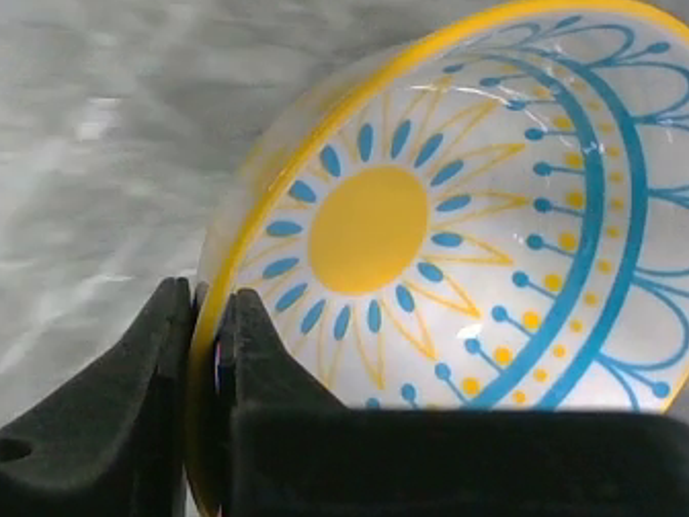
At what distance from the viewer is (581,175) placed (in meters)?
0.185

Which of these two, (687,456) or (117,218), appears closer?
(687,456)

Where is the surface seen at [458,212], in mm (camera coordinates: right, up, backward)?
(25, 11, -188)

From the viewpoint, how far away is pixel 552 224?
191 millimetres

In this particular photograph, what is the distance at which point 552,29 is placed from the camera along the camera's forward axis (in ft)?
0.478

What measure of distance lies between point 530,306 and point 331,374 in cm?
4.9

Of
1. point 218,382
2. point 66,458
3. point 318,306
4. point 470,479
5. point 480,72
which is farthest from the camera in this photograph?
point 318,306

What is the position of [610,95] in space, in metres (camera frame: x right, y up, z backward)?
(0.053, 0.033, -0.167)

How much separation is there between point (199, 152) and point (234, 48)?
0.027 metres

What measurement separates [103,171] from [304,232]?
0.054 m

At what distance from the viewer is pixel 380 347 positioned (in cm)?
19.1

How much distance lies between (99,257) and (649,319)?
13.0 centimetres

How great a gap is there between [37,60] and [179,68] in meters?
0.032

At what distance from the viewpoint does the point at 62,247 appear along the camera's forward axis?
0.643 feet

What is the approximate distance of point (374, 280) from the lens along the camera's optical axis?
188 mm

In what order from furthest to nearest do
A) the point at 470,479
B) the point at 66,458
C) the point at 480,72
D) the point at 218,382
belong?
the point at 480,72
the point at 218,382
the point at 66,458
the point at 470,479

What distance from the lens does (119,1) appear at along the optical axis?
173mm

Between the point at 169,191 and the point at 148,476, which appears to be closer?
the point at 148,476

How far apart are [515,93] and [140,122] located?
0.279ft

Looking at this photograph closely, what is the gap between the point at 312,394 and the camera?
0.317 ft

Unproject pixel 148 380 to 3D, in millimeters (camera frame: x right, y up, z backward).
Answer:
(-25, -15, -100)

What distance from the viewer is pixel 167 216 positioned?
199mm

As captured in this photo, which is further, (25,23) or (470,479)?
(25,23)
